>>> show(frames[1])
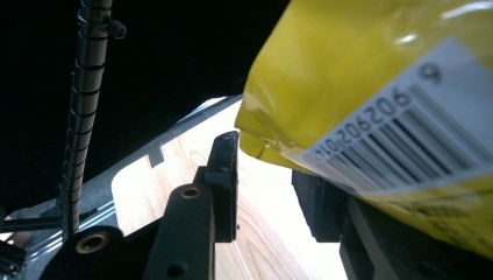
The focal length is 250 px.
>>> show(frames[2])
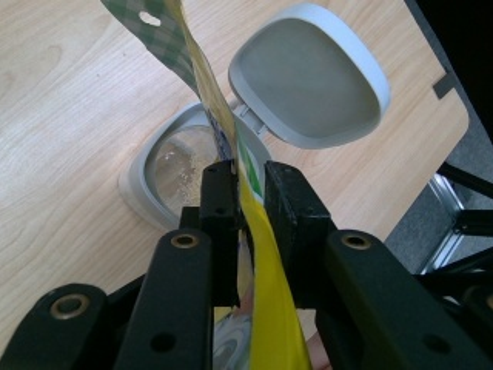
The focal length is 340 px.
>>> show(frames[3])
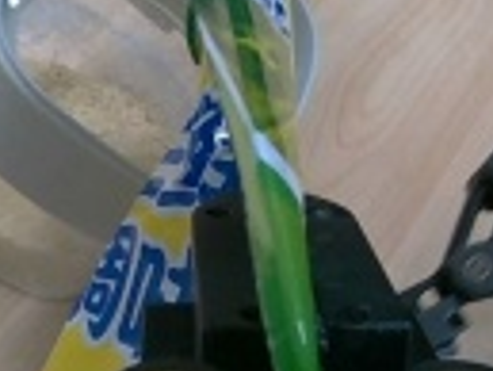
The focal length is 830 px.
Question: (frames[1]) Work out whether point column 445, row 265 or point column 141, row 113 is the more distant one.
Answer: point column 141, row 113

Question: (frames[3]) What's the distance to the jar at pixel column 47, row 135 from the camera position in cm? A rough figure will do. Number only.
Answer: 18

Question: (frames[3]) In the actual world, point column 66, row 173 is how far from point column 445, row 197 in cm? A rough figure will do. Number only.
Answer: 23

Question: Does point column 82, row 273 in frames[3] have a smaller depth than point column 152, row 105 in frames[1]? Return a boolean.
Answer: true

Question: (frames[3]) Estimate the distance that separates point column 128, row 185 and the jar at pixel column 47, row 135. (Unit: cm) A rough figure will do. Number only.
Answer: 2

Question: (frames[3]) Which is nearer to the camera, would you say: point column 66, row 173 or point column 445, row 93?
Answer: point column 66, row 173

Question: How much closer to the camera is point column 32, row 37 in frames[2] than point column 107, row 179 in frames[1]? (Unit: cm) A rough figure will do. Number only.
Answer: 108

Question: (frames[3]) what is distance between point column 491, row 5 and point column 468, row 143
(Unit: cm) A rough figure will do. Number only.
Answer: 9

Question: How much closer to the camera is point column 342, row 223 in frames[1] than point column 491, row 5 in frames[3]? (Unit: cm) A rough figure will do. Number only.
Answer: 36

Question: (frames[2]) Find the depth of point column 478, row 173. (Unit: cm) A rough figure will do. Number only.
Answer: 156

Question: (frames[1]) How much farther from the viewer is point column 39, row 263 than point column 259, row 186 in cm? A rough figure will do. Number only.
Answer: 79

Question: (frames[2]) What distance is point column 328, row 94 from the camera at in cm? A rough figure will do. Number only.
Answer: 17

